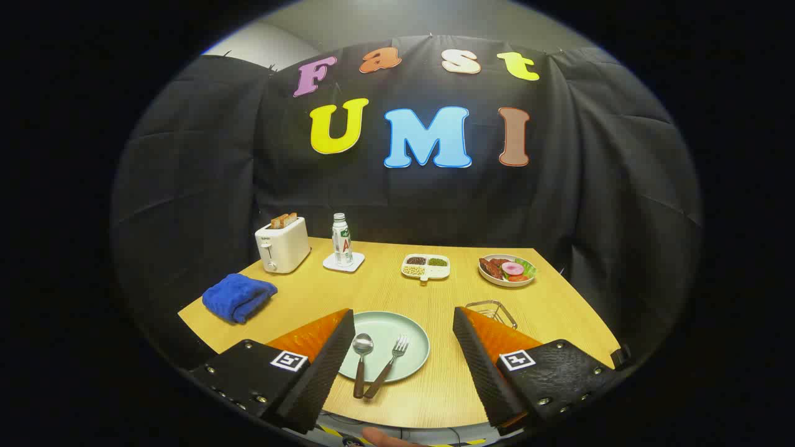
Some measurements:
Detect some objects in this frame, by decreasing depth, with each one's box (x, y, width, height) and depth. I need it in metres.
colorful letter: [309, 98, 60, 57]; 0.808 m
colorful letter: [384, 107, 87, 61]; 0.708 m
colorful letter: [499, 107, 31, 59]; 0.693 m
white bottle: [332, 213, 21, 53]; 0.635 m
white divided tray: [401, 253, 50, 29]; 0.614 m
bowl of food: [478, 254, 58, 33]; 0.591 m
white toaster: [255, 217, 55, 56]; 0.566 m
metal wire basket: [465, 300, 52, 29]; 0.434 m
light green plate: [339, 311, 91, 71]; 0.382 m
fork: [364, 334, 45, 65]; 0.328 m
spoon: [352, 333, 22, 66]; 0.322 m

